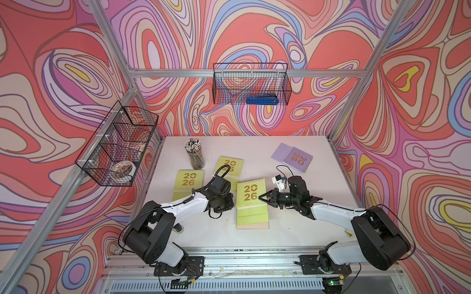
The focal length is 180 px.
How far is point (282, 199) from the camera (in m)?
0.76
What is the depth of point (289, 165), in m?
1.07
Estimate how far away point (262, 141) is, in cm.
125.4
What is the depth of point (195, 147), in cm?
93.0
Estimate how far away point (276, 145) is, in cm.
120.2
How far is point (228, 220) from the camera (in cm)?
87.4
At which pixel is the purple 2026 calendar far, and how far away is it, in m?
(292, 156), 1.102 m
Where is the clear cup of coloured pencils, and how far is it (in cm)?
(193, 146), 92.7 cm
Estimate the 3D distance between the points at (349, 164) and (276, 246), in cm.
67.0
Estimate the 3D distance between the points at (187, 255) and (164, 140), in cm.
79.5
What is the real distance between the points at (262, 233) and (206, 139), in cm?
71.1
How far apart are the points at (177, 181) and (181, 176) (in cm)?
3.9
